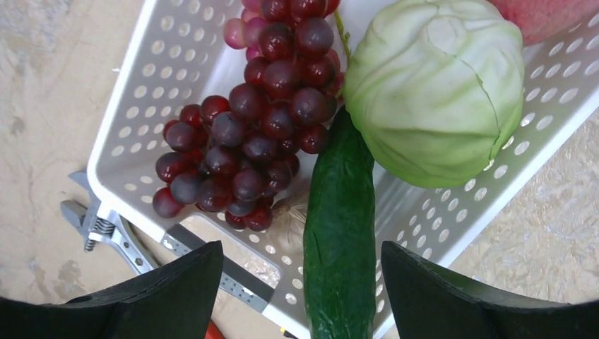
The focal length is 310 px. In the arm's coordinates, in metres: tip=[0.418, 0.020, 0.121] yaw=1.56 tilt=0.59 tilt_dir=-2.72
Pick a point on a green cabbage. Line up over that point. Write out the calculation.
Green cabbage: at (438, 92)
Going straight down, the gripper lands at: (317, 221)
Error right in the image: about 0.057 m
Error up in the image: about 0.073 m
Image right, in the arm's axes = (cos(yaw), sin(yaw)) = (cos(1.56), sin(1.56)) = (0.011, 1.000)
Image up, in the arm's axes = (-sin(yaw), cos(yaw)) = (-1.000, 0.011)
Move = error right * image right + error up * image up = 0.057 * (0.011, 1.000) + 0.073 * (-1.000, 0.011) = (-0.072, 0.058) m
Goal = tip + move = (0.418, 0.020) + (-0.072, 0.058) = (0.346, 0.078) m
Length of the move = sqrt((-0.072)^2 + 0.058^2) = 0.092 m
Lined up before the move (within 0.02 m)? 0.092 >= 0.02, so no
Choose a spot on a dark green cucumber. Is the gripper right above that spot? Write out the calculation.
Dark green cucumber: at (339, 233)
Going straight down, the gripper lands at: (317, 221)
Error right in the image: about 0.014 m
Error up in the image: about -0.005 m
Image right, in the arm's axes = (cos(yaw), sin(yaw)) = (cos(1.56), sin(1.56)) = (0.011, 1.000)
Image up, in the arm's axes = (-sin(yaw), cos(yaw)) = (-1.000, 0.011)
Move = error right * image right + error up * image up = 0.014 * (0.011, 1.000) + (-0.005) * (-1.000, 0.011) = (0.005, 0.014) m
Goal = tip + move = (0.418, 0.020) + (0.005, 0.014) = (0.423, 0.034) m
Length of the move = sqrt(0.005^2 + 0.014^2) = 0.015 m
Lined up (within 0.02 m)? 0.015 < 0.02, so yes
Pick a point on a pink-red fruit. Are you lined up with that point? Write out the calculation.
Pink-red fruit: at (544, 14)
Going straight down, the gripper lands at: (317, 221)
Error right in the image: about 0.109 m
Error up in the image: about 0.110 m
Image right, in the arm's axes = (cos(yaw), sin(yaw)) = (cos(1.56), sin(1.56)) = (0.011, 1.000)
Image up, in the arm's axes = (-sin(yaw), cos(yaw)) = (-1.000, 0.011)
Move = error right * image right + error up * image up = 0.109 * (0.011, 1.000) + 0.110 * (-1.000, 0.011) = (-0.109, 0.110) m
Goal = tip + move = (0.418, 0.020) + (-0.109, 0.110) = (0.309, 0.130) m
Length of the move = sqrt((-0.109)^2 + 0.110^2) = 0.155 m
Lined up (within 0.02 m)? 0.155 >= 0.02, so no
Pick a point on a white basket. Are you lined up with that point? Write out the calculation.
White basket: at (140, 92)
Going straight down, the gripper lands at: (317, 221)
Error right in the image: about -0.110 m
Error up in the image: about 0.076 m
Image right, in the arm's axes = (cos(yaw), sin(yaw)) = (cos(1.56), sin(1.56)) = (0.011, 1.000)
Image up, in the arm's axes = (-sin(yaw), cos(yaw)) = (-1.000, 0.011)
Move = error right * image right + error up * image up = -0.110 * (0.011, 1.000) + 0.076 * (-1.000, 0.011) = (-0.077, -0.109) m
Goal = tip + move = (0.418, 0.020) + (-0.077, -0.109) = (0.341, -0.089) m
Length of the move = sqrt((-0.077)^2 + (-0.109)^2) = 0.133 m
Lined up (within 0.02 m)? 0.133 >= 0.02, so no
